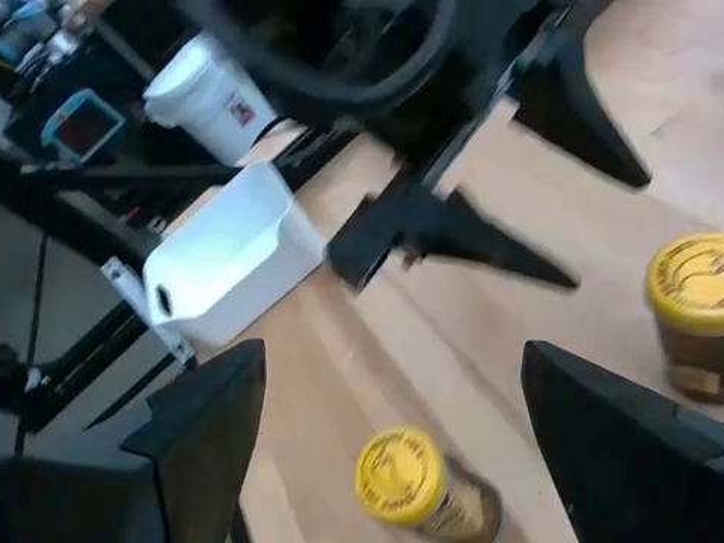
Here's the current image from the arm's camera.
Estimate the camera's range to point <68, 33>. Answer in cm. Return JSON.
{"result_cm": 226.4}
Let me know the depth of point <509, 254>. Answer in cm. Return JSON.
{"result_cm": 21.6}
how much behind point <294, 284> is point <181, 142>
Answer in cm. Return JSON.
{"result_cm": 210.1}
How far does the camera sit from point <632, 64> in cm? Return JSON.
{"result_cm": 46.1}
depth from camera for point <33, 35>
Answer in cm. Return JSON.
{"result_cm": 215.5}
